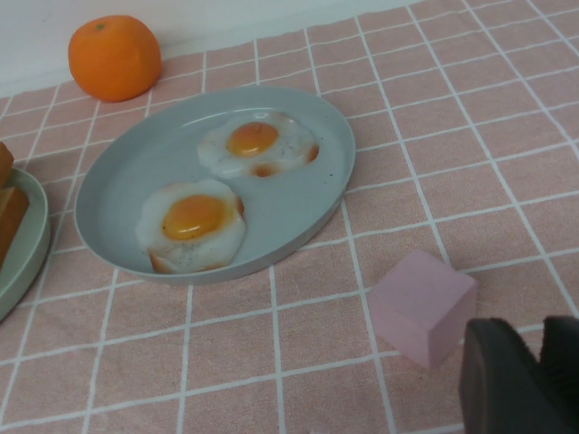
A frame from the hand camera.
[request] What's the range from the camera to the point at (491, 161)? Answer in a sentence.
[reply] The photo places the point at (491, 161) at a depth of 332 millimeters.
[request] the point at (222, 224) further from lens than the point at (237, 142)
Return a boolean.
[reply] False
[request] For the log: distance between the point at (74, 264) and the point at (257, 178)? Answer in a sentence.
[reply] The distance from the point at (74, 264) to the point at (257, 178) is 128 millimeters.
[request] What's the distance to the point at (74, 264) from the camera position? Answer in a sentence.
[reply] The point at (74, 264) is at a depth of 347 millimeters.
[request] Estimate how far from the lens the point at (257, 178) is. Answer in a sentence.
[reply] In this image, the depth of the point at (257, 178) is roughly 367 millimeters.
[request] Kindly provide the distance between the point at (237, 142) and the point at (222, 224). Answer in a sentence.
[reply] Measured point to point, the point at (237, 142) and the point at (222, 224) are 79 millimeters apart.
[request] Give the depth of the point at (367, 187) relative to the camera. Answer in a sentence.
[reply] The point at (367, 187) appears at a camera distance of 340 millimeters.
